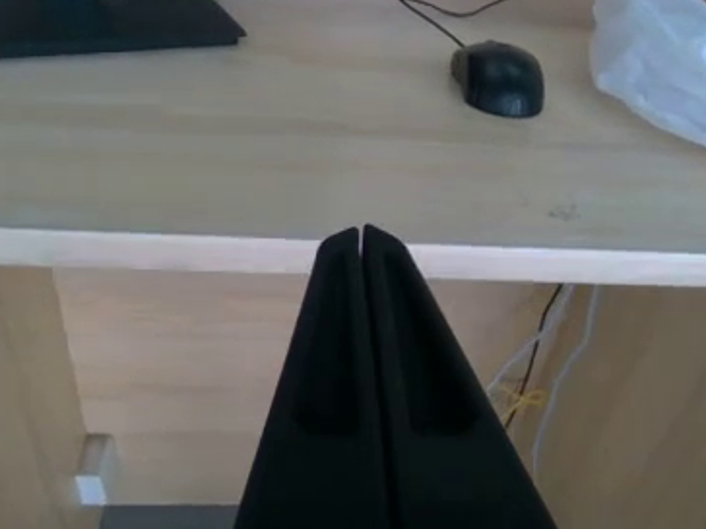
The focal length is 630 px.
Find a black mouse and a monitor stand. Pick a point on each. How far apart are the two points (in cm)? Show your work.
Black mouse: pixel (495, 68), depth ≈ 40.8 cm
Monitor stand: pixel (72, 8), depth ≈ 47.2 cm
Gap across the image ≈ 30.7 cm
Depth gap = 47.2 - 40.8 = 6.4 cm
Straight-line distance = sqrt(gap across the image^2 + depth gap^2) = sqrt(30.7^2 + 6.4^2) = 31.4 cm
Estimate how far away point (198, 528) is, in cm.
114.8
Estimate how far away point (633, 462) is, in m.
0.776
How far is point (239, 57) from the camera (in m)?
0.451
